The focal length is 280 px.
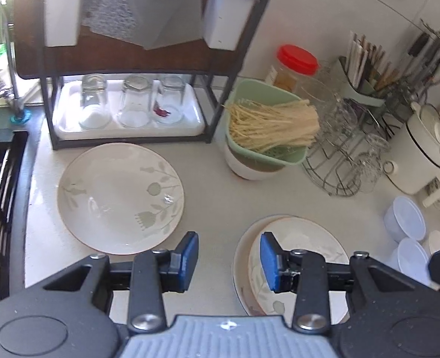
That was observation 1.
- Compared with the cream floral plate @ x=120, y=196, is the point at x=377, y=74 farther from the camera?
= yes
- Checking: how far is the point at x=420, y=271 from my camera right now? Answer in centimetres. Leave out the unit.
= 46
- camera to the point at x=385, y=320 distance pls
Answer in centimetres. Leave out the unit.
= 5
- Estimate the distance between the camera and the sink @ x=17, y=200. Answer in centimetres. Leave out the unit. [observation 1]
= 34
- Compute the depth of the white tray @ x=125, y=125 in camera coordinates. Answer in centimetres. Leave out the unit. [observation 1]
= 47
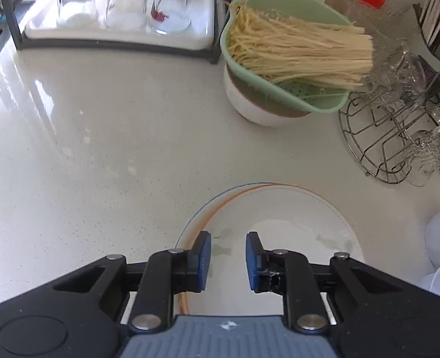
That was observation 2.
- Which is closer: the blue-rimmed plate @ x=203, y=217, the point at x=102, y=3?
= blue-rimmed plate @ x=203, y=217
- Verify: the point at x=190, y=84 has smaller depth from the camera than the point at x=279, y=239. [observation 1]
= no
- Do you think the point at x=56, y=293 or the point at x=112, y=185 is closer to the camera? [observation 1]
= point at x=56, y=293
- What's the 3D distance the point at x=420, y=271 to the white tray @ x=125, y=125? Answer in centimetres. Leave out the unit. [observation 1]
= 66
